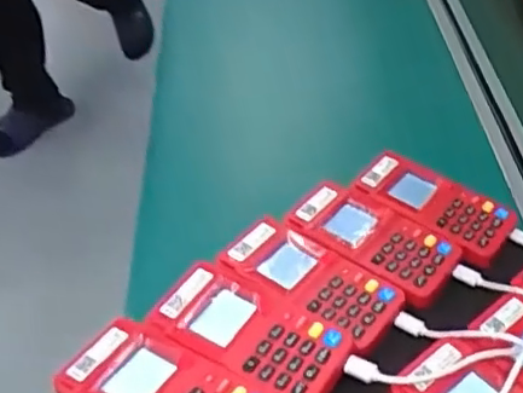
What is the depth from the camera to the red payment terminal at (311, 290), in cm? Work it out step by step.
Opposite edges: (243, 231), (390, 326)
True size across the view ≈ 11.4 cm
Apparent size = √((390 − 243)² + (326 − 231)²) = 175 px
Focal length ≈ 740 px
Distance = focal length × true size ÷ apparent size = 740 × 11.4 ÷ 175 = 48.2 cm
